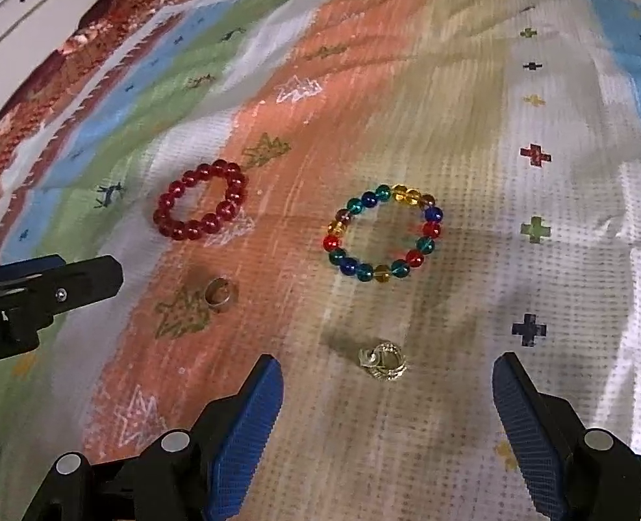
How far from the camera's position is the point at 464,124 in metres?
0.24

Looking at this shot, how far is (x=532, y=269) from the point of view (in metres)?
0.18

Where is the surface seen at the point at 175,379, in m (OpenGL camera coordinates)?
(-0.084, -0.065, -0.208)

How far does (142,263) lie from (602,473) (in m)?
0.28

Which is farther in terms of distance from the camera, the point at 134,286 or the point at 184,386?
the point at 134,286

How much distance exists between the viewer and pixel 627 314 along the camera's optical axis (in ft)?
0.49

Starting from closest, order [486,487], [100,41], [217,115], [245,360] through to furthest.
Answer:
[486,487], [245,360], [217,115], [100,41]

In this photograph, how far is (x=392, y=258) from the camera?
0.682 feet

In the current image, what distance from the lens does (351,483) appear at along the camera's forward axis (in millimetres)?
155

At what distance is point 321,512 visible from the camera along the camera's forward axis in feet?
0.49

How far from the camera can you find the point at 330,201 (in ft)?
0.80

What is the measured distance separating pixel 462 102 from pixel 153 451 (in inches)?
10.89

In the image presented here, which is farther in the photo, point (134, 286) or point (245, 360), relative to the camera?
point (134, 286)

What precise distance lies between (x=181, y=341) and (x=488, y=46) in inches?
13.14

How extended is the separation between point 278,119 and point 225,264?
0.432 ft

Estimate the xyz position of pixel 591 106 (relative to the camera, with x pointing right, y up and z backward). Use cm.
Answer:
(18.8, 11.4, -22.1)

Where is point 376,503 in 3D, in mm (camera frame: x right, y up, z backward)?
(20, -104, -147)

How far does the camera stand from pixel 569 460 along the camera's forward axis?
0.06m

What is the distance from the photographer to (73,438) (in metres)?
0.20

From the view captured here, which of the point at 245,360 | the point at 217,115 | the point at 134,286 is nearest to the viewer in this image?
the point at 245,360

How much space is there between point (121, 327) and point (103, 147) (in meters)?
0.24

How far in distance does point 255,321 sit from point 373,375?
0.07m

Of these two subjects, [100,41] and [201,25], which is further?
[100,41]
